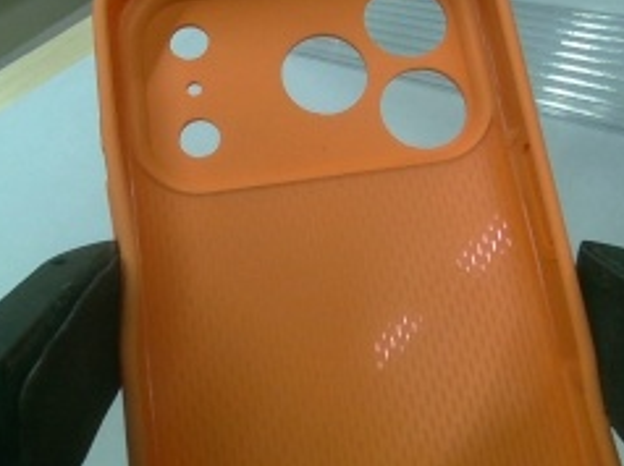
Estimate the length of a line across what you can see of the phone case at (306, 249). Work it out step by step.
Physical span ~ 6.4 cm
Endpoints: (124, 264), (563, 228)
Span in the image = sqrt((563 - 124)**2 + (264 - 228)**2) = 440 px
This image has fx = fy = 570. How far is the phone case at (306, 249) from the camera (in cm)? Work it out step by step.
Distance = focal length * physical span / span in the image = 570 * 6.4 / 440 = 8.3 cm
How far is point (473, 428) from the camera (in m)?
0.082
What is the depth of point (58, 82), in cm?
35.9
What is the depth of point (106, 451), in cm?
18.5
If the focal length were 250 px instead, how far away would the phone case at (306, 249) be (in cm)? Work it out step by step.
Distance = focal length * physical span / span in the image = 250 * 6.4 / 440 = 3.6 cm
